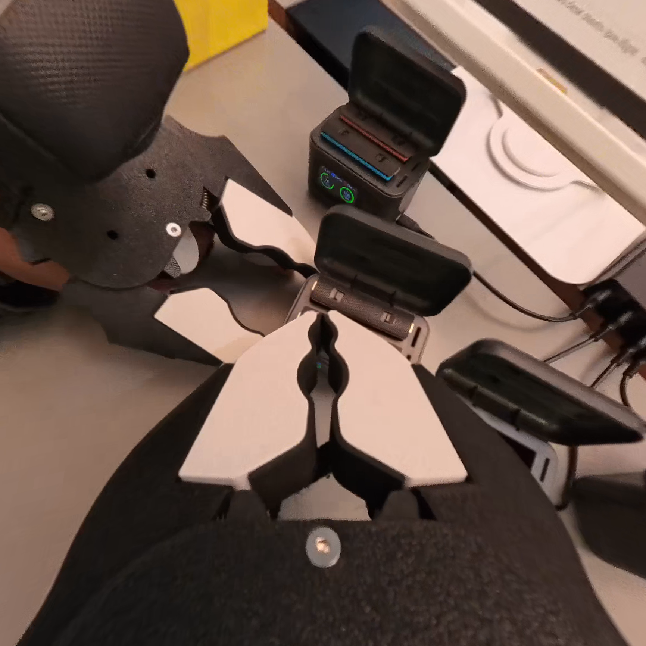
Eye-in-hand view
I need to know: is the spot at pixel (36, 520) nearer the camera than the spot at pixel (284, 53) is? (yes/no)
Yes.

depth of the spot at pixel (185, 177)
About 13.6 cm.

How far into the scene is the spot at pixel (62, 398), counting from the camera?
About 18.6 cm.

